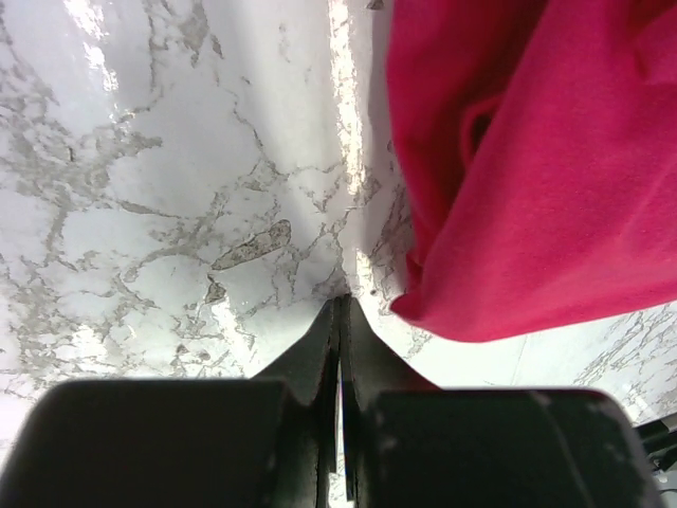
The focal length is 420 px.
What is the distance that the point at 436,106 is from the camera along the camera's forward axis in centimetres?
10.3

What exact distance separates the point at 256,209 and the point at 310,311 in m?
0.048

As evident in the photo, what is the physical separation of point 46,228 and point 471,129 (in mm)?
110

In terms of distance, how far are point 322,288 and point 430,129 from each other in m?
0.065

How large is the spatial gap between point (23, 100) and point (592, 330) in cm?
25.1

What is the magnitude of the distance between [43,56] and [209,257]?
61 millimetres

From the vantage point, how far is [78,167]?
0.315 ft

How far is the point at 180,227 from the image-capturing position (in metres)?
0.113

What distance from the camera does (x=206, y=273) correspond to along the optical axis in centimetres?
12.6

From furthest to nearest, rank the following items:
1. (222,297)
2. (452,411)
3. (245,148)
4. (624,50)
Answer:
(222,297), (245,148), (624,50), (452,411)

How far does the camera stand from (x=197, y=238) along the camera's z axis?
117 millimetres

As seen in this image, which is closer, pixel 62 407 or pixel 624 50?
pixel 62 407

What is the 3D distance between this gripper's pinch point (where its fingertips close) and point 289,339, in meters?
0.024

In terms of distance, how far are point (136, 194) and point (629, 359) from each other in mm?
293

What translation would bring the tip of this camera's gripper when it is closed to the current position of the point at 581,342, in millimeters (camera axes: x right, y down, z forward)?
(132, 29, 77)

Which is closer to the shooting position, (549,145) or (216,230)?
(549,145)

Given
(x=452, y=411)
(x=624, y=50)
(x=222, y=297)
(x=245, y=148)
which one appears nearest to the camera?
(x=452, y=411)

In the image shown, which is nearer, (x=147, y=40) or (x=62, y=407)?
(x=62, y=407)

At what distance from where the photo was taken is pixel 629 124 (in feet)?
0.299

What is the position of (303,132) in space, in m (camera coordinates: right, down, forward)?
(-0.011, -0.031, 0.106)

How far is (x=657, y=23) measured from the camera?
0.080m

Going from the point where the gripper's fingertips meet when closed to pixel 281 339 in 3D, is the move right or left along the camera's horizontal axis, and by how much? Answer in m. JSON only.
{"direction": "left", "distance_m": 0.022}

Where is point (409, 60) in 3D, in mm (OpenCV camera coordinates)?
(15, -45, 96)

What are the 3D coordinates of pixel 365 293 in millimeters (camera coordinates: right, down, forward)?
(8, 14, 151)

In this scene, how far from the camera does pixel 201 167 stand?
0.104m

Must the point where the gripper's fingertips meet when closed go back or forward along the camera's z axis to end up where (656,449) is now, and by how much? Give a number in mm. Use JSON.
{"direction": "forward", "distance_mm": 254}

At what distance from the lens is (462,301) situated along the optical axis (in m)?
0.121
